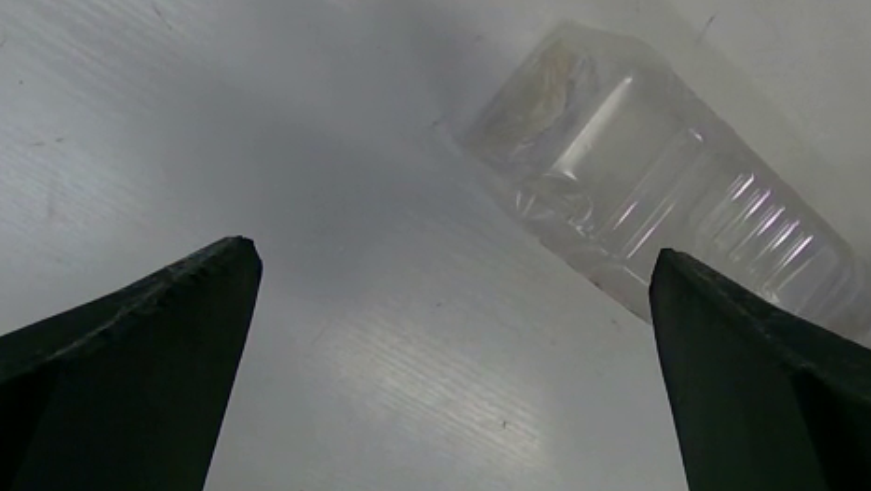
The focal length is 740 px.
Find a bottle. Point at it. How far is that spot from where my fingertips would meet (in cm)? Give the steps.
Where the fingertips would meet: pixel (451, 257), depth ≈ 14.9 cm
Bottle: pixel (603, 154), depth ≈ 25.8 cm
Forward = object depth - fingertip depth = 25.8 - 14.9 = 10.9 cm
Right of the fingertips ≈ 4.9 cm
Down from the fingertips ≈ -2.4 cm
Distance = √(forward² + right² + down²) = √(10.9² + 4.9² + (-2.4)²) = 12.2 cm
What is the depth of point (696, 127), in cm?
26.7
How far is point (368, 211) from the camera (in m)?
0.32
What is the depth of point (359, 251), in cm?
32.5
